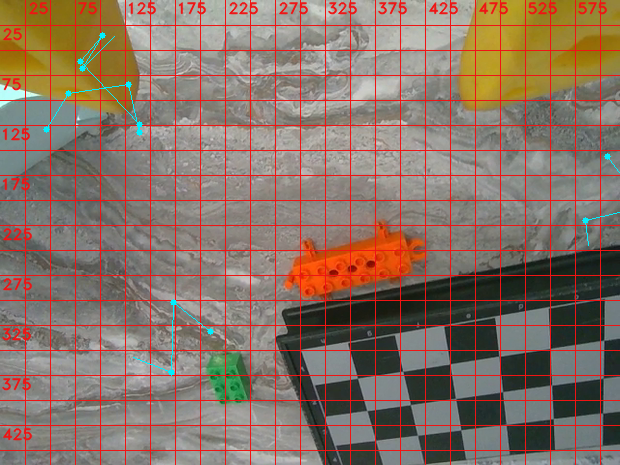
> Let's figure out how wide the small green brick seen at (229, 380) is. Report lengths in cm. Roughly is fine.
4cm
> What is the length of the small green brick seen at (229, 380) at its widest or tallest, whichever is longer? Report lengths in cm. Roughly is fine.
5cm
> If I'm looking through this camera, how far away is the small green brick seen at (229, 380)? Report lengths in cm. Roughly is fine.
38cm
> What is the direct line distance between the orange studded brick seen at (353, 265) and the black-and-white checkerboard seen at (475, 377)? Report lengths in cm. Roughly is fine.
14cm
